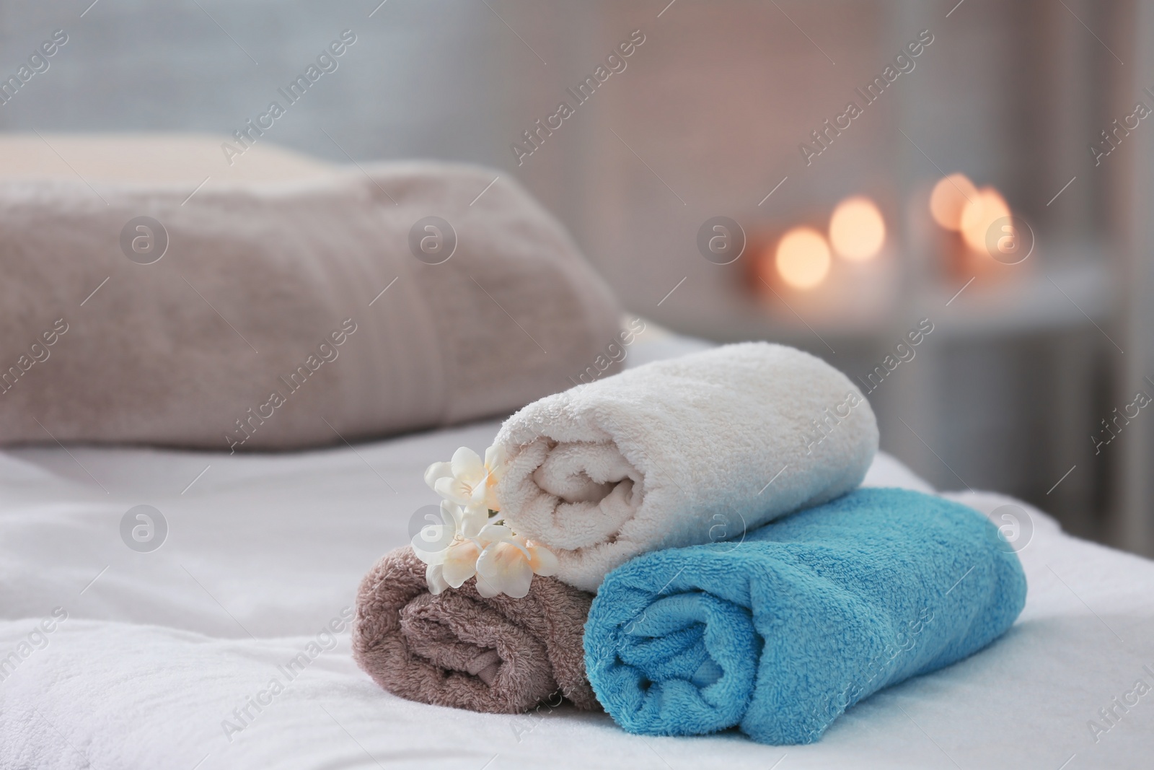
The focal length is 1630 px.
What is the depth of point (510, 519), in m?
0.950
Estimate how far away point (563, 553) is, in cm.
95.2
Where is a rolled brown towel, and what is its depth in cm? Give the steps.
Position in the image: (470, 641)
Edge pixels: (355, 620), (583, 662)
Size in the image = sqrt((583 - 355)**2 + (662 - 620)**2) = 232 px
True size ~ 13.9 cm
Distance = focal length * true size / size in the image = 1630 * 13.9 / 232 = 97.7 cm
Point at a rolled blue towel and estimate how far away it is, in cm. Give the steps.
Position in the image: (800, 617)
Edge pixels: (588, 672), (1015, 558)
Size in the image = sqrt((1015 - 588)**2 + (672 - 558)**2) = 442 px
True size ~ 24.9 cm
Distance = focal length * true size / size in the image = 1630 * 24.9 / 442 = 91.8 cm
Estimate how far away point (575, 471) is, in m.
0.937
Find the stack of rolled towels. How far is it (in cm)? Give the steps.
Position in the image: (699, 560)
Edge pixels: (358, 597), (995, 527)
Size in the image = sqrt((995 - 358)**2 + (597 - 527)**2) = 641 px
True size ~ 37.3 cm
Distance = focal length * true size / size in the image = 1630 * 37.3 / 641 = 94.9 cm
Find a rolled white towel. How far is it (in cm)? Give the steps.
Position in the image: (680, 454)
Edge pixels: (500, 499), (870, 409)
Size in the image = sqrt((870 - 500)**2 + (499 - 409)**2) = 381 px
True size ~ 22.2 cm
Distance = focal length * true size / size in the image = 1630 * 22.2 / 381 = 95.0 cm
